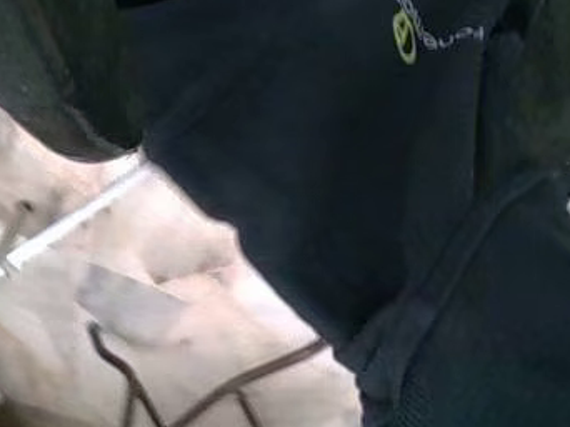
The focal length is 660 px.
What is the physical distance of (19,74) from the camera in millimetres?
69

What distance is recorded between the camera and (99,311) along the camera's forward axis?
1.418 m

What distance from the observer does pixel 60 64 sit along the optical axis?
2.75 inches

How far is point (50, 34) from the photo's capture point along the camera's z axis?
0.066 meters

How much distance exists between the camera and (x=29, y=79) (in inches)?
2.77

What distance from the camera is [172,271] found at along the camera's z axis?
127.3 cm

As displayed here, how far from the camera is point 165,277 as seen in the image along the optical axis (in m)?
1.291
